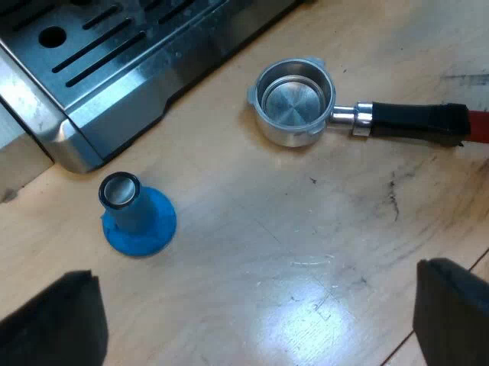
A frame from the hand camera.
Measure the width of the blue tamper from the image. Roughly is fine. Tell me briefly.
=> About 0.05 meters, judging by the image.
